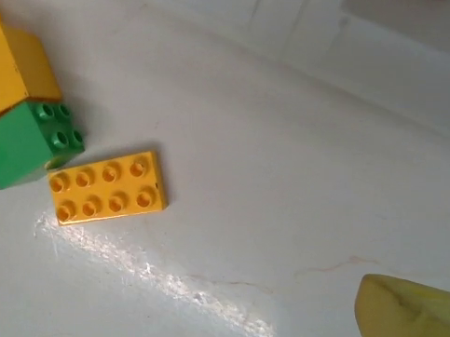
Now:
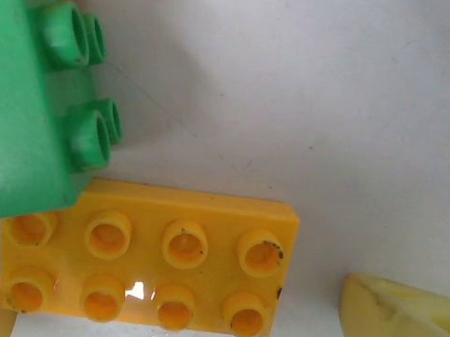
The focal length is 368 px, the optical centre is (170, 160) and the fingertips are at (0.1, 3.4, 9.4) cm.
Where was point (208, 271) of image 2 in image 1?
[121, 183]
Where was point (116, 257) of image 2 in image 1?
[88, 188]
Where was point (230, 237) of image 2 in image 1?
[124, 167]
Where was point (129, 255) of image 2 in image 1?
[92, 186]
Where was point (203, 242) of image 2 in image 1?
[114, 172]
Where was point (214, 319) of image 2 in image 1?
[132, 204]
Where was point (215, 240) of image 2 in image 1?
[120, 169]
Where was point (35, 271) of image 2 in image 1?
[63, 202]
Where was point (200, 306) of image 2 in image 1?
[123, 199]
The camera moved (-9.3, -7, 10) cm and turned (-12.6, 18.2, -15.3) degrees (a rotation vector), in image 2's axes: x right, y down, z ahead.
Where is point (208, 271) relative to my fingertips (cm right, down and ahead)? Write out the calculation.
Same point in image 1: (121, 183)
Lens distortion: small
Corrected for the turn = (121, 183) rotated by (12.6, -18.2, 15.3) degrees = (-2, 67)
Shift in x = -2 - 208 = -210 px
Pixels from centre = -2 - 170 = -172 px
Depth = (focal length · move right - pixels from centre · move ahead) / shift = (368 · (-9.3) - (-172) · 10) / (-210) = (-3422.4 - (-1720)) / (-210) = -1702.4 / (-210) = 8.1 cm
Right of the camera = (x - centre x) · depth / focal length = (208 - 170) · 8.1 / 368 = 0.8 cm
Down from the camera = (y - centre y) · depth / focal length = (271 - 160) · 8.1 / 368 = 2.4 cm
From the fingertips = (right, down, depth) - fingertips = (0.8, 2.4, 8.1) - (0.1, 3.4, 9.4) = (0.7, -1.0, -1.3) cm
Would the fingertips close on that exact spot? maybe
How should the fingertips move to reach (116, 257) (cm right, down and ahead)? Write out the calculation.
Same point in image 1: (88, 188)
Lens distortion: small
Corrected for the turn = (88, 188) rotated by (12.6, -18.2, 15.3) degrees = (-44, 61)
Shift in y = 61 - 257 = -196 px
Pixels from centre = 61 - 160 = -99 px
Depth = (focal length · move down - pixels from centre · move ahead) / shift = (368 · (-7) - (-99) · 10) / (-196) = (-2576 - (-990)) / (-196) = -1586 / (-196) = 8.1 cm
Right of the camera = (x - centre x) · depth / focal length = (116 - 170) · 8.1 / 368 = -1.2 cm
Down from the camera = (y - centre y) · depth / focal length = (257 - 160) · 8.1 / 368 = 2.1 cm
From the fingertips = (right, down, depth) - fingertips = (-1.2, 2.1, 8.1) - (0.1, 3.4, 9.4) = (-1.3, -1.3, -1.3) cm
Would the fingertips close on that exact spot? maybe
